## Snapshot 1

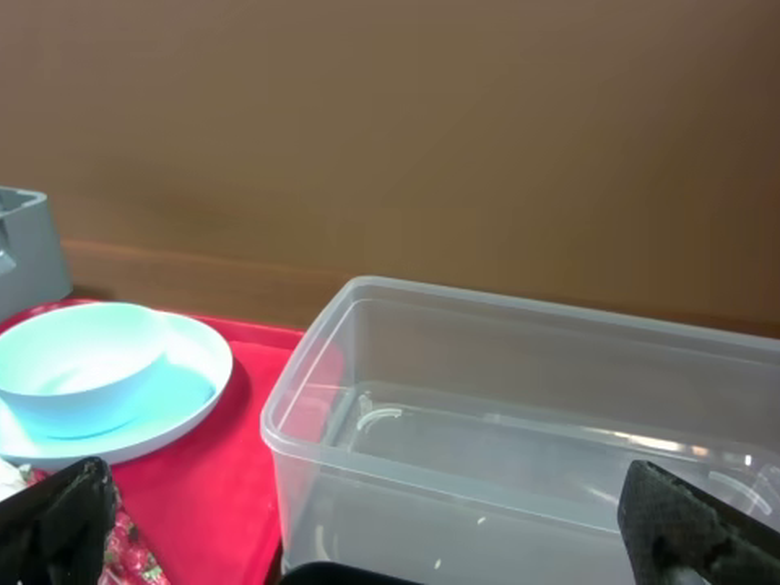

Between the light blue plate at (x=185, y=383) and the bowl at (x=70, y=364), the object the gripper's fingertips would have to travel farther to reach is the bowl.
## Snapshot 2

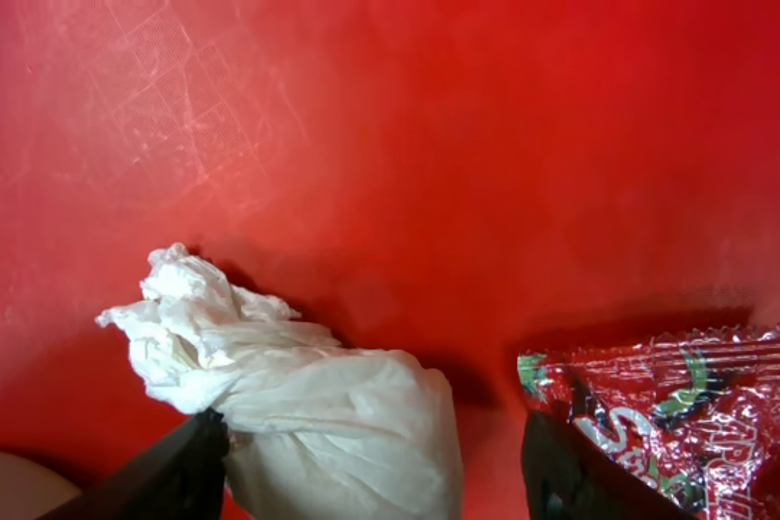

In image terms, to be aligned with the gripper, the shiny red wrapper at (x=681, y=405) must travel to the left.
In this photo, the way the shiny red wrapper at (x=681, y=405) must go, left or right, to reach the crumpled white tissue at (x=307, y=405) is left.
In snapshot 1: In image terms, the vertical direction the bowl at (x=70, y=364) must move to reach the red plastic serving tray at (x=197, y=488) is down.
